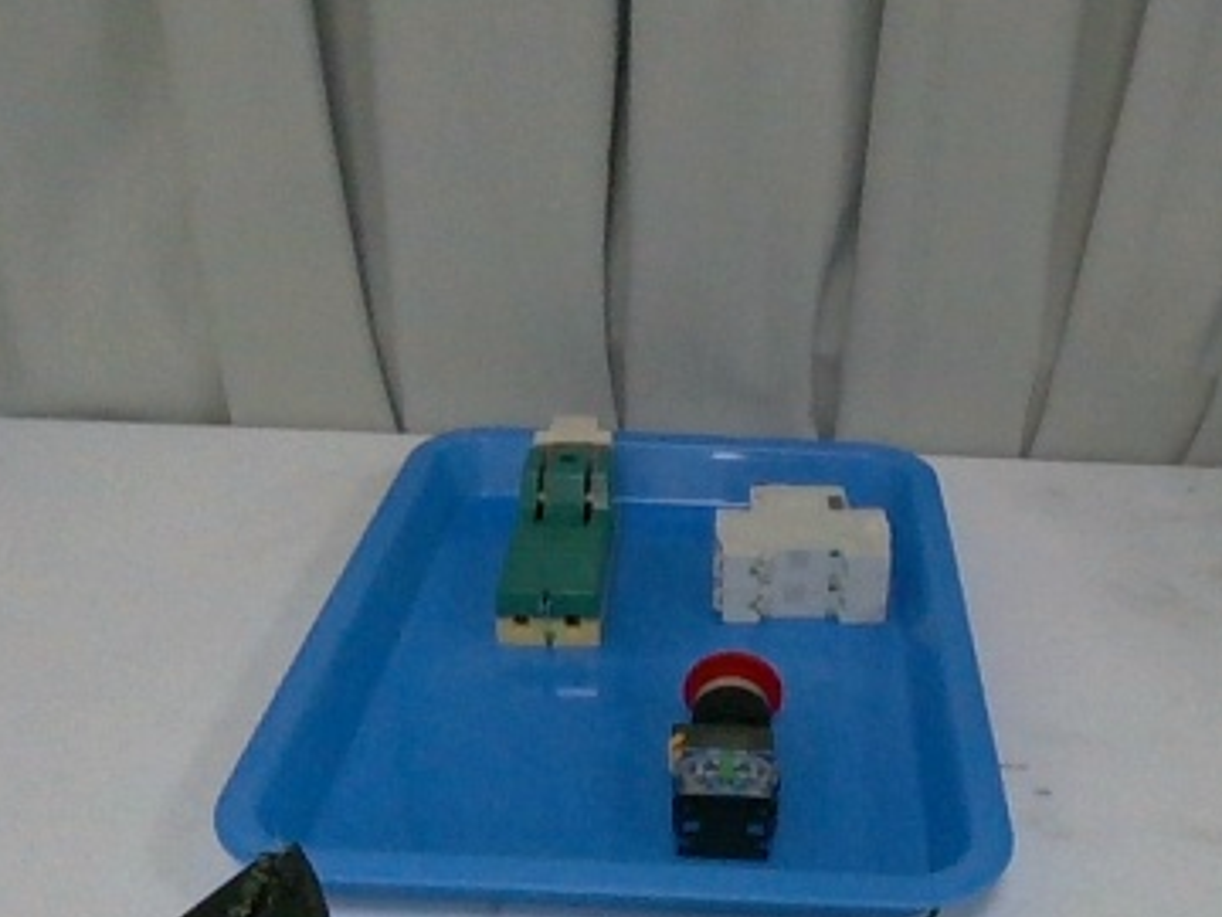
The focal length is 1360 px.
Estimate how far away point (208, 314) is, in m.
0.706
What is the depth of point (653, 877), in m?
0.429
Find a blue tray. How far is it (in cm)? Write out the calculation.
Location: (442, 762)
Edge pixels: (300, 654), (979, 688)
Apparent size = sqrt((979 - 300)**2 + (688 - 654)**2) = 680 px
Actual size ~ 25.9 cm
Depth = focal length * actual size / apparent size = 1360 * 25.9 / 680 = 51.8 cm
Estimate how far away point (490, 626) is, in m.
0.596
